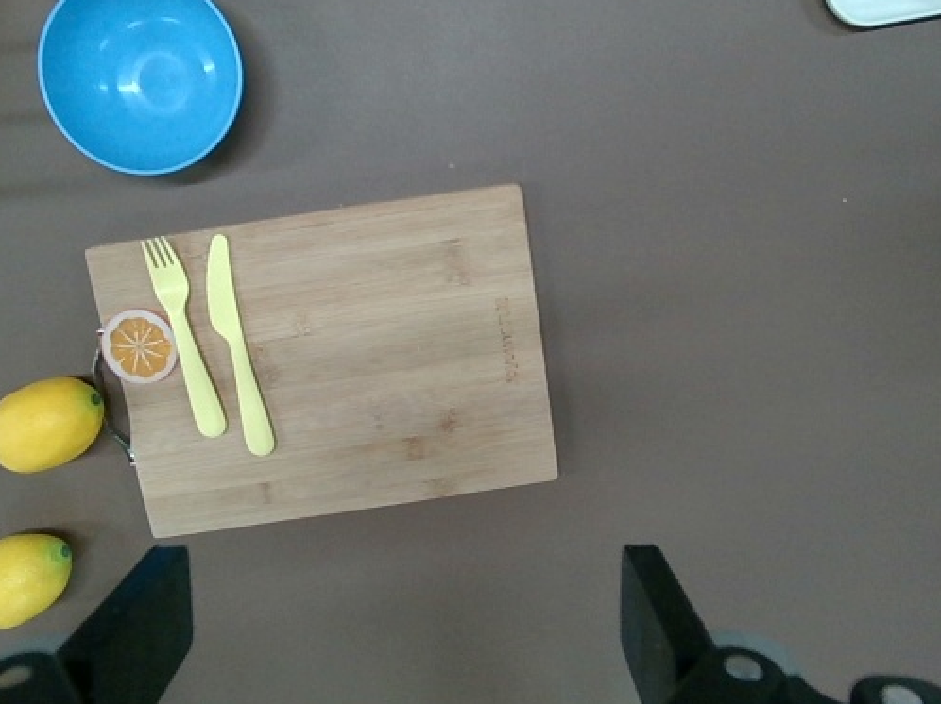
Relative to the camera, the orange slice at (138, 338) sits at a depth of 21.7 in.
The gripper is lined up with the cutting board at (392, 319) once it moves 1.5 in left and 0.1 in up.
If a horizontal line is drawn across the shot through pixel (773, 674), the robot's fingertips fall above it.
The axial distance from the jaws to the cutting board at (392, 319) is 15.6 in.
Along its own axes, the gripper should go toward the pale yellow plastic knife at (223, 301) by 6.4 in left and 0.7 in up.
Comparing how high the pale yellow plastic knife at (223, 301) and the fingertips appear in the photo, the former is higher.
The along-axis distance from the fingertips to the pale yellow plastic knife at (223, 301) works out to 15.3 in.
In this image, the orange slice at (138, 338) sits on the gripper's left.
